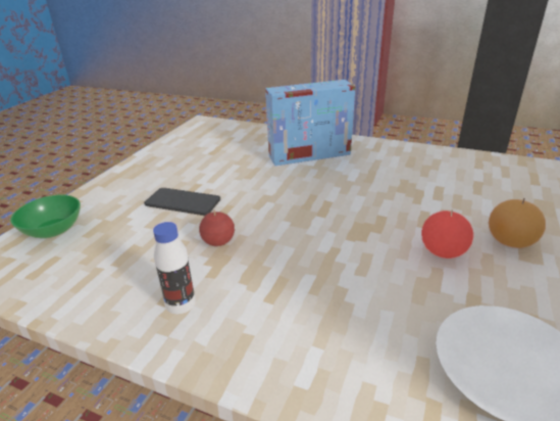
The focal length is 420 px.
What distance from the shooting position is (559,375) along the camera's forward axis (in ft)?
1.57

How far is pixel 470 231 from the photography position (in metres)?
0.63

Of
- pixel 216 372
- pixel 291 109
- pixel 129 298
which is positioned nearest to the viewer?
pixel 216 372

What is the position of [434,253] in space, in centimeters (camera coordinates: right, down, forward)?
(24.0, 6.7, 65.5)

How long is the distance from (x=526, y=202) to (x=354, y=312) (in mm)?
335

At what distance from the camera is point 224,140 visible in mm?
1093

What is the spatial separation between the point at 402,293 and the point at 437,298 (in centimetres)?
4.7

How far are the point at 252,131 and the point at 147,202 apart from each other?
1.384 feet

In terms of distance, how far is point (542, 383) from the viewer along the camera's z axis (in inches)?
18.64

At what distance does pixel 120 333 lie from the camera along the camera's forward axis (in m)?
0.56

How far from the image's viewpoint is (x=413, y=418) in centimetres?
44.8

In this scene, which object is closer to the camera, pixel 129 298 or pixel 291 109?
pixel 129 298

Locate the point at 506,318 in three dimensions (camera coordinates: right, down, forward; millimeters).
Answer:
(290, 137, 540)

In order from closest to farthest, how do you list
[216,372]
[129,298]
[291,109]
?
[216,372]
[129,298]
[291,109]

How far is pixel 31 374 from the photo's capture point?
1403mm

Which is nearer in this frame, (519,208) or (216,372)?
(216,372)

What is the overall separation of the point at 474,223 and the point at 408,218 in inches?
4.46

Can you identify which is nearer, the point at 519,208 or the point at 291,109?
the point at 519,208

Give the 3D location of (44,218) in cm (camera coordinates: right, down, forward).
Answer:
(-44.3, 1.4, 78.2)

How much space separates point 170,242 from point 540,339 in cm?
47.0

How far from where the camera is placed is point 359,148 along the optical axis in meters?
1.02

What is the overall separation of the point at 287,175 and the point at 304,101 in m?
0.16

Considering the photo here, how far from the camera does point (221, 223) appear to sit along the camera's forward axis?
67.9cm
